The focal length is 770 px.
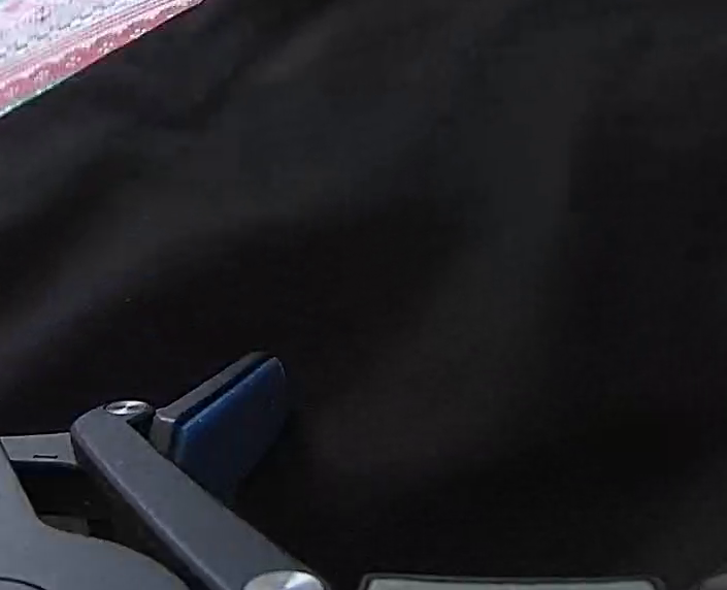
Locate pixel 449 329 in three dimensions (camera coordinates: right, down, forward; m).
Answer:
(0.018, 0.007, 0.161)

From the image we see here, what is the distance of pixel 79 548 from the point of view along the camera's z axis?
0.072 m

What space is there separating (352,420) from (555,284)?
0.173ft

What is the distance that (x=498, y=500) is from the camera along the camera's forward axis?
0.455ft

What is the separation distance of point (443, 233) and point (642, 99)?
0.234 feet

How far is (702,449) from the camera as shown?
13.5 centimetres

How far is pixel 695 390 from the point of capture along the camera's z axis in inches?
5.58

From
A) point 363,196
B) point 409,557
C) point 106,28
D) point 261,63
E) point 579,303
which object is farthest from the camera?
point 106,28

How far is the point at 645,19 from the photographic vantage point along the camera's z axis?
0.220 metres

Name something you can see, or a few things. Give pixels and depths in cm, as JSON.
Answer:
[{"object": "black pants", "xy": [589, 106], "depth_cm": 19.8}]

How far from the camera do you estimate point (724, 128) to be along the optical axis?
18.3cm

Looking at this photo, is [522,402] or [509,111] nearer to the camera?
[522,402]

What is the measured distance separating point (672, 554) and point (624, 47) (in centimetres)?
15.2

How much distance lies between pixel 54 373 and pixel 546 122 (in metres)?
0.141

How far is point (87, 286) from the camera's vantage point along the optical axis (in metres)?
0.186

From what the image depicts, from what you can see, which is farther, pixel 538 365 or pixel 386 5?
pixel 386 5

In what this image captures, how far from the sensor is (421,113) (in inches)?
8.18

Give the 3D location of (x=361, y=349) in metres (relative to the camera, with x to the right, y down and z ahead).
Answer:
(-0.001, 0.011, 0.163)
